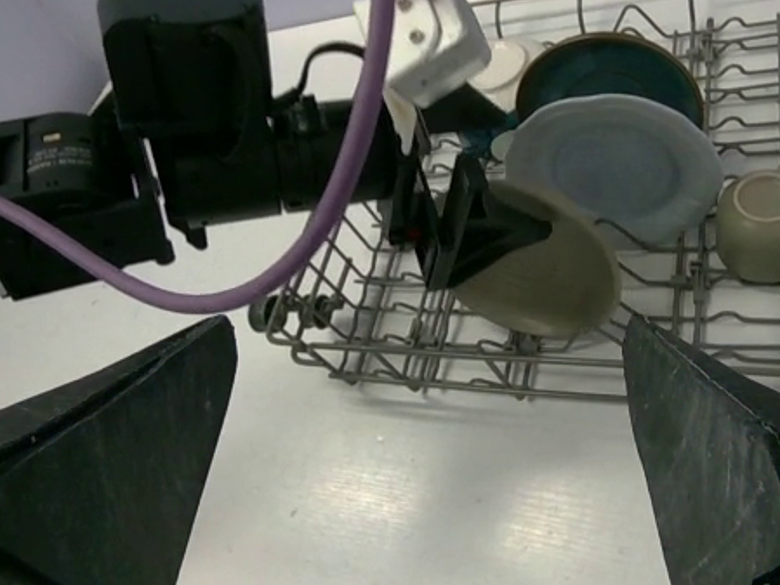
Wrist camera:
Q: How far forward must the end effector still travel before its fingertips draw level with the grey-beige plate at (553,289)? No need to be exact. Say it as you would aloud.
A: one hundred ninety-six millimetres
Q: need to line the fingers up with the grey-beige plate at (553,289), which way, left or right?
A: right
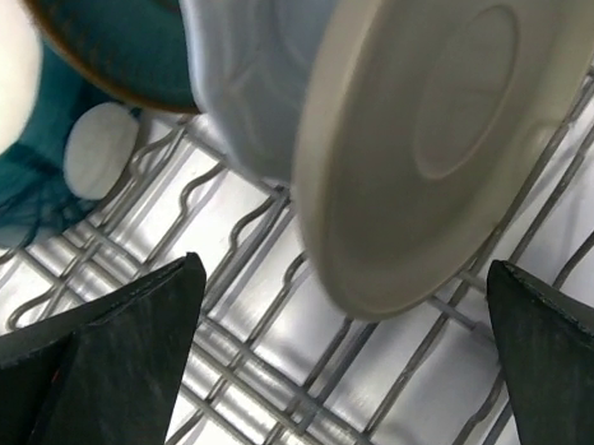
Q: need to line the fingers up with the dish rack at (310,409), which way, left or right?
A: left
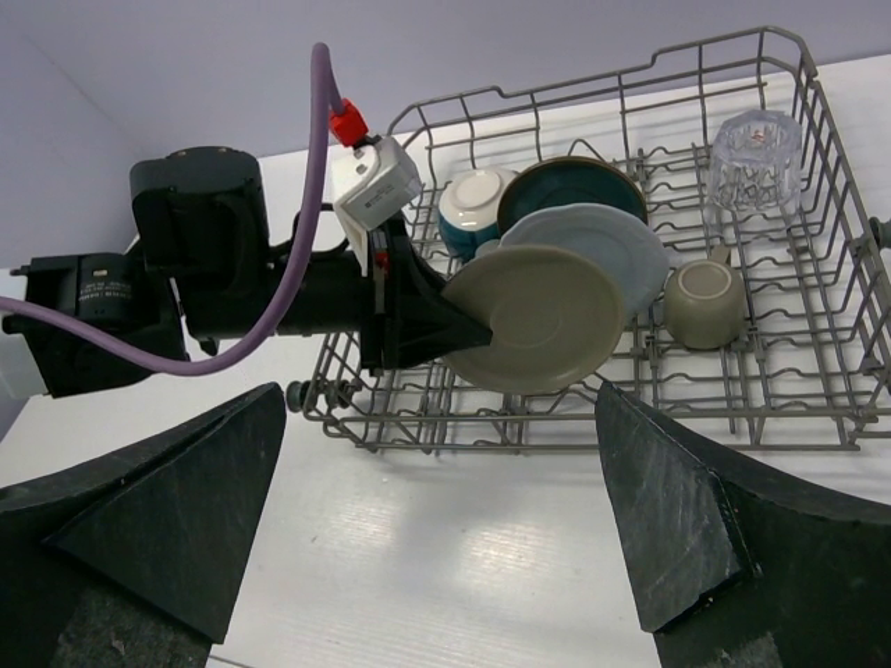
Q: need to line the fingers up with the dish rack at (802,379), which way, left or right?
A: right
